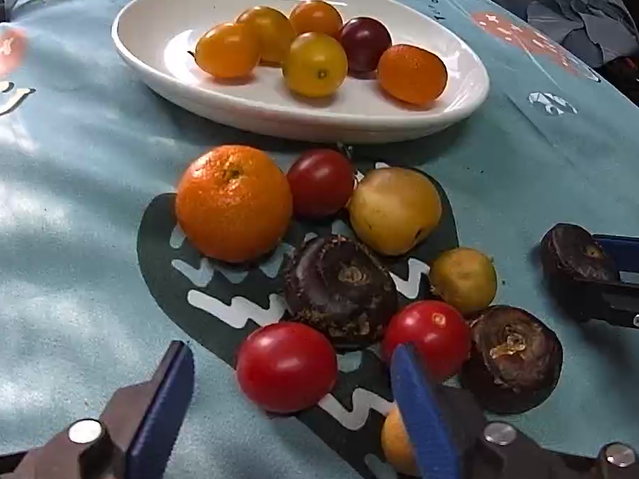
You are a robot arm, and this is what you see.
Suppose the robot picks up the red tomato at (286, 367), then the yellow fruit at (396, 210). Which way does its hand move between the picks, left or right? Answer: Right
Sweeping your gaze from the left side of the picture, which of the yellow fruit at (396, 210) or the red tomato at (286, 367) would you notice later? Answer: The yellow fruit
